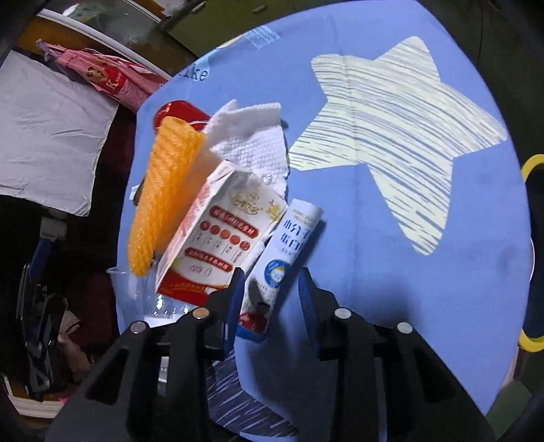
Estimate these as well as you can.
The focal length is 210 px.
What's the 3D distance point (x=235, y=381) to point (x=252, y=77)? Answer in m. I get 0.351m.
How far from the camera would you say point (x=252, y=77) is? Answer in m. Estimated at 0.223m.
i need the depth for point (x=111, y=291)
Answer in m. Somewhere near 1.122m.
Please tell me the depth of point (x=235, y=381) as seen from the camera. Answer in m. The camera is 0.160m from point (x=235, y=381).
